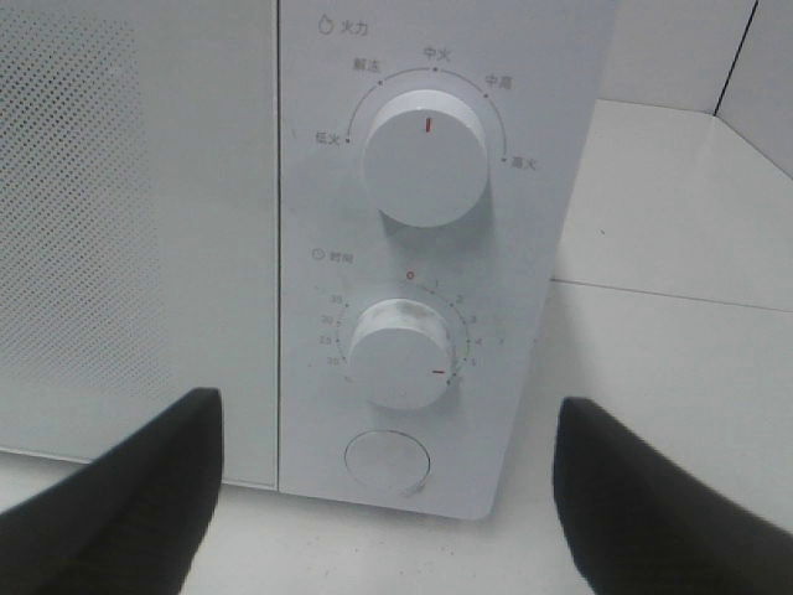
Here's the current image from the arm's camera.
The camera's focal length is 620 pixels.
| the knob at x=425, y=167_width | 3.6 centimetres |
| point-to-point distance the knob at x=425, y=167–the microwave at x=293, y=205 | 5.1 centimetres |
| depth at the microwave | 20.5 centimetres |
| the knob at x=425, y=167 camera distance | 17.9 centimetres |
